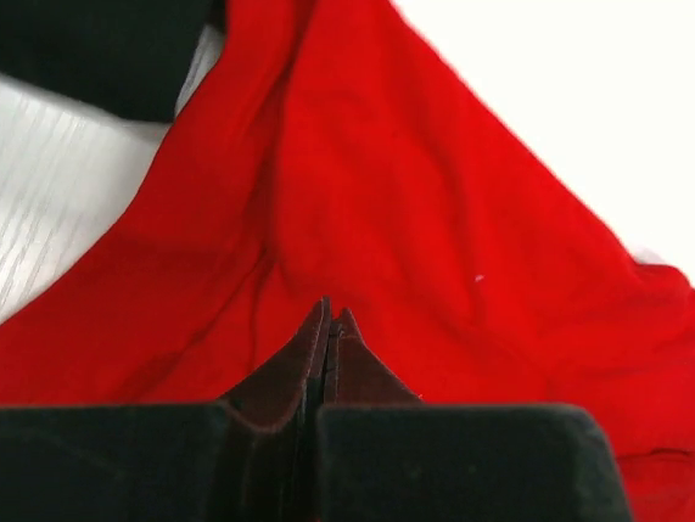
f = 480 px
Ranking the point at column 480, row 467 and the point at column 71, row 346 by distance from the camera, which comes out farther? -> Between the point at column 480, row 467 and the point at column 71, row 346, the object deeper in the scene is the point at column 71, row 346.
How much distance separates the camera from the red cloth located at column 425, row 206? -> Along the camera's viewing axis, the red cloth located at column 425, row 206 is 20.5 centimetres out.
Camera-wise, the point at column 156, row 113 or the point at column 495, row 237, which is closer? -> Of the point at column 156, row 113 and the point at column 495, row 237, the camera is closer to the point at column 156, row 113.
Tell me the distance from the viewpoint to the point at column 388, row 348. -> Looking through the camera, the point at column 388, row 348 is about 20.0 centimetres away.
